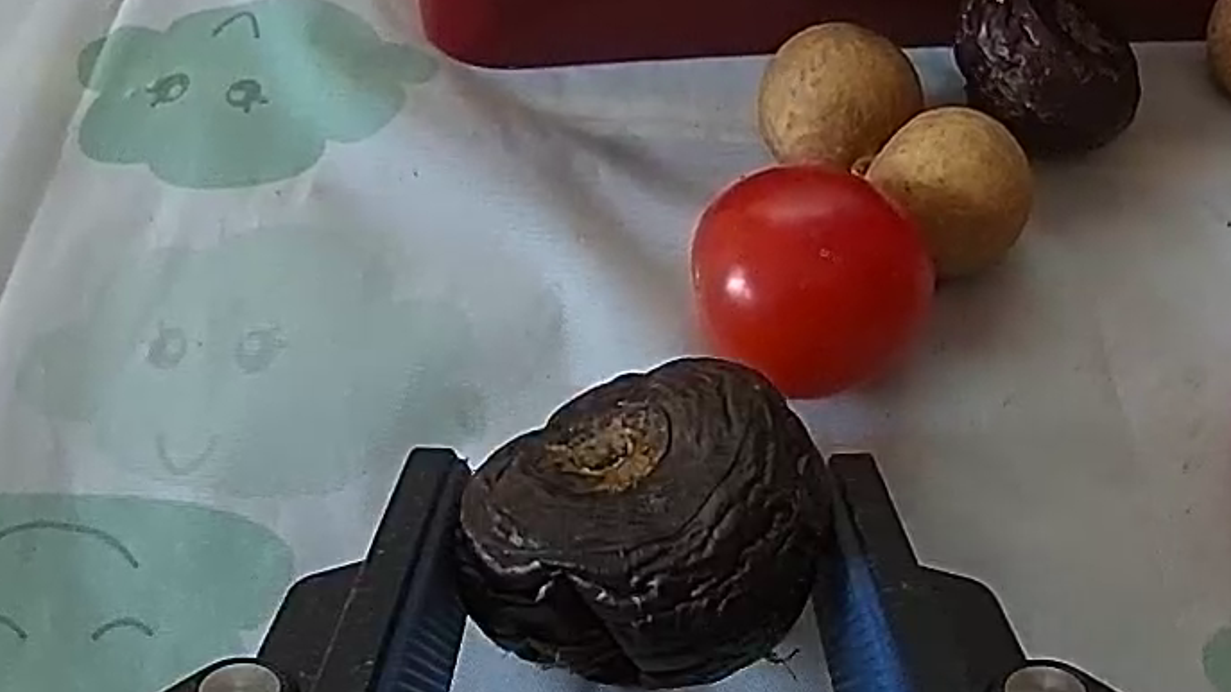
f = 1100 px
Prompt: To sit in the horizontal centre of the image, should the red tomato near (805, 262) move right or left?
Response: left

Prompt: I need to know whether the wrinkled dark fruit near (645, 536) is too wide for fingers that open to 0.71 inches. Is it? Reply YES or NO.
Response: YES

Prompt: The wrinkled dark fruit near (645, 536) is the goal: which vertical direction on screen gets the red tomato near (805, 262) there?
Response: down

